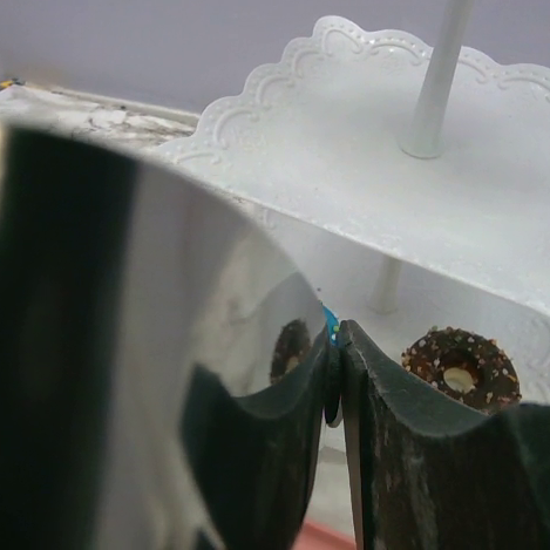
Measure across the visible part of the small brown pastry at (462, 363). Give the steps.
Physical size ≈ 6.1 cm
Endpoints: (418, 341), (519, 392)
Apparent size = sqrt((519 - 418)^2 + (392 - 341)^2) = 113 px
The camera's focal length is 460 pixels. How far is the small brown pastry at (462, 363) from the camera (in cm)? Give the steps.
Distance = focal length * physical size / apparent size = 460 * 6.1 / 113 = 24.8 cm
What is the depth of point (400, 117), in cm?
25.1
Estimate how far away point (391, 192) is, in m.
0.207
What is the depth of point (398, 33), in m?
0.295
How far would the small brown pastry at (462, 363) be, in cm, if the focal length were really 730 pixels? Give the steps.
Distance = focal length * physical size / apparent size = 730 * 6.1 / 113 = 39.4 cm
